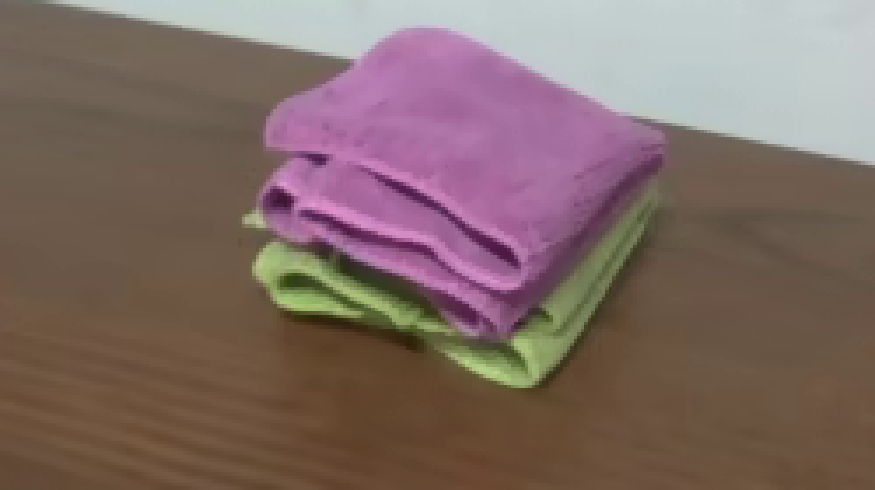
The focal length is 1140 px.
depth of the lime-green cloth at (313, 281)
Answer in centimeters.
41.4 cm
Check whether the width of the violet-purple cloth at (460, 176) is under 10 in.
yes
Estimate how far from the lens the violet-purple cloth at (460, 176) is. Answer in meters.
0.381 m
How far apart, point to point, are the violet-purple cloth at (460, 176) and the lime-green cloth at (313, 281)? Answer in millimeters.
73 mm
